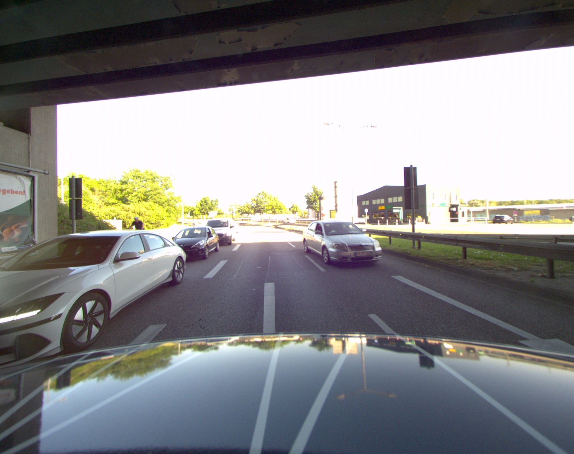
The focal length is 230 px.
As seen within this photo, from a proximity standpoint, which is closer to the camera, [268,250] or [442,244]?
[442,244]

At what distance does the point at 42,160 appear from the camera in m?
7.71

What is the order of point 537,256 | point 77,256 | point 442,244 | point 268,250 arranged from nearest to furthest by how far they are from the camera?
point 77,256
point 537,256
point 442,244
point 268,250

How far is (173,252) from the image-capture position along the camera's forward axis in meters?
6.13

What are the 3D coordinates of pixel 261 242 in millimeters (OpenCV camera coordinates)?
(-1950, 1147, 17285)

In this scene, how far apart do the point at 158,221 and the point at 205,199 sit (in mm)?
14105

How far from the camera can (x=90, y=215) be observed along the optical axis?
1420 cm

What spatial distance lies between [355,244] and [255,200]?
52.5 meters

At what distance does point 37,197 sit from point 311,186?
51221mm

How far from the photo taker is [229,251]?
41.8ft

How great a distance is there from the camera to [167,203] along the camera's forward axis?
50.8m

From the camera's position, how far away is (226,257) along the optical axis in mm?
10539

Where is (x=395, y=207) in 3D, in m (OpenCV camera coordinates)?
(19.94, -3.66, 41.64)

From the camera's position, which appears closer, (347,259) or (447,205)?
(347,259)

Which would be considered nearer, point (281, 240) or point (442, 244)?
point (442, 244)

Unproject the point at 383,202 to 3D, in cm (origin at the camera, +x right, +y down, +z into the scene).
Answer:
(2154, -555, 5052)

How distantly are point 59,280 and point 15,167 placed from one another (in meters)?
7.23

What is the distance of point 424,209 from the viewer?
42.0 m

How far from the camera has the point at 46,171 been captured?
308 inches

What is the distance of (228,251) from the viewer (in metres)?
12.8

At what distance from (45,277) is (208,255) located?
7.05 metres

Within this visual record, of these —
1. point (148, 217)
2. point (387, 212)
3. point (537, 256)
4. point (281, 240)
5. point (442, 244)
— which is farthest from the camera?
point (387, 212)

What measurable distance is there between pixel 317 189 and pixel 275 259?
4686 centimetres
